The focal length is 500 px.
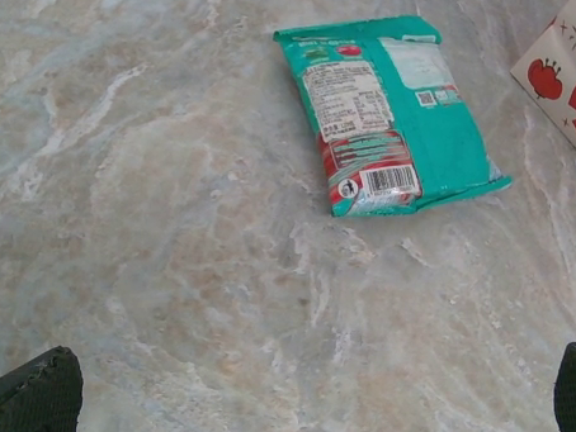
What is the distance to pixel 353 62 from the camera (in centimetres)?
33.2

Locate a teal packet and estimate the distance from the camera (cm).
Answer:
(387,117), 31.4 cm

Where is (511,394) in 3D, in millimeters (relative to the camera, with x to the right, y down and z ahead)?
(127, 102, 278)

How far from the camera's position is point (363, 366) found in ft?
0.89

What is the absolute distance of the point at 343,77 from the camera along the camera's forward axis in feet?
1.06

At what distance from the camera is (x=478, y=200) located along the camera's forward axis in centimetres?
33.8

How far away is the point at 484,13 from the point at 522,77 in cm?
8.5

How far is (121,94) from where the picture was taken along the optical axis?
323mm

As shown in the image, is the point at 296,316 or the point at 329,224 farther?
the point at 329,224

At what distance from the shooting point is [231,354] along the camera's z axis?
26.1cm

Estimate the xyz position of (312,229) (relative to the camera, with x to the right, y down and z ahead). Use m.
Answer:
(0.015, 0.008, 0.303)

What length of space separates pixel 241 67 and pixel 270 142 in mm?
66

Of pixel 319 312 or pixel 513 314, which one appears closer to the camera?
pixel 319 312

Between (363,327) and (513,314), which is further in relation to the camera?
(513,314)

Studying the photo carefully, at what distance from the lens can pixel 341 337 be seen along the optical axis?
27.5cm

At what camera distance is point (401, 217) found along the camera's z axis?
319 millimetres

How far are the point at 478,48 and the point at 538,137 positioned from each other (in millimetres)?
96

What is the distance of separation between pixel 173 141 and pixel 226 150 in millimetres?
33
